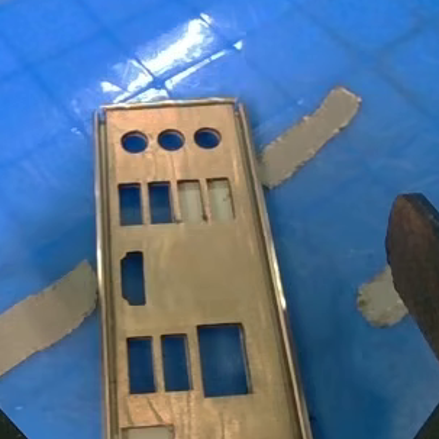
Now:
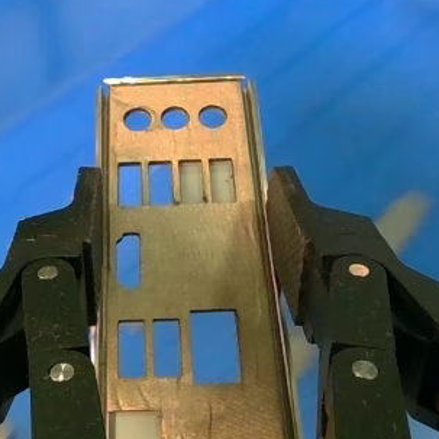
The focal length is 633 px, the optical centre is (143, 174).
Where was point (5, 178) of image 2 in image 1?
[105, 13]
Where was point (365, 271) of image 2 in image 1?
on the gripper
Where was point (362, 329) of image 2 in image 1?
on the gripper
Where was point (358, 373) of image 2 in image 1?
on the gripper
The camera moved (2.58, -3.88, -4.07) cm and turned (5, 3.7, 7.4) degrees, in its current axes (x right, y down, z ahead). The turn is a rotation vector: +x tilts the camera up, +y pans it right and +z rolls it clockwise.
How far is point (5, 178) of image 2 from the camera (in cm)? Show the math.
Same point in image 1: (105, 13)
Lens distortion: small
Corrected for the turn = (105, 13) rotated by (-5, -3.7, -7.4) degrees = (48, 78)
Shift in y = 78 − 178 = -100 px
Pixels from centre = 78 − 174 = -96 px
Depth = (focal length × move down − pixels from centre × move ahead) ÷ shift = (633 × (-3.88) − (-96) × (-4.07)) ÷ (-100) = (-2456.04 − 390.72) ÷ (-100) = -2846.76 ÷ (-100) = 28.5 cm
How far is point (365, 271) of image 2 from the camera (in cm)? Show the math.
Same point in image 1: it moves with the camera, so can't triangulate
Depth by eye ≈ 11.7 cm
